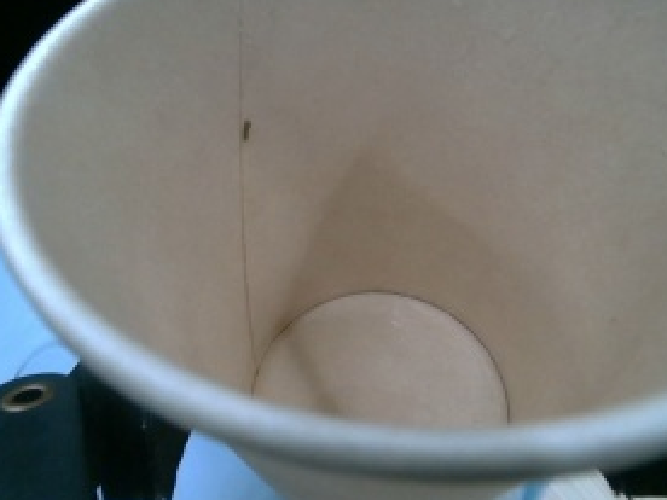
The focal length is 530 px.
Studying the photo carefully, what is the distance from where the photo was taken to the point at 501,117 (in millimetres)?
110

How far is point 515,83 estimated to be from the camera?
10.0 centimetres

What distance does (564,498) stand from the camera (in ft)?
1.197

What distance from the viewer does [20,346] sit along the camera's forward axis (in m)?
0.156

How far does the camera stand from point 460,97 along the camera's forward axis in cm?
11.3

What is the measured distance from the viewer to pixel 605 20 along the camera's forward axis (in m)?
0.084

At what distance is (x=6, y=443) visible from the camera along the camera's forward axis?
2.25 inches

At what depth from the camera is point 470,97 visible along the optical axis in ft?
0.364
